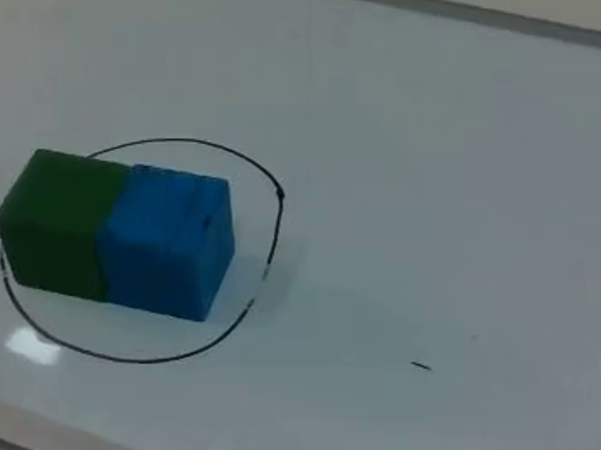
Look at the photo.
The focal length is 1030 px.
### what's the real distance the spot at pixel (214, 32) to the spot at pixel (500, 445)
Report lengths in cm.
around 33.4 cm

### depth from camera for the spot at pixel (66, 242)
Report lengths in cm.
around 46.2 cm

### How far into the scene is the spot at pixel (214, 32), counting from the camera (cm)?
around 65.5 cm

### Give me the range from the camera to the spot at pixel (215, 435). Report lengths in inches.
around 17.3 in

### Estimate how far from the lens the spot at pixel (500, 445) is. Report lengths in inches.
around 17.3 in

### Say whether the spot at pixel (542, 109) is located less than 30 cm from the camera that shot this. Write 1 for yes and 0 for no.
0

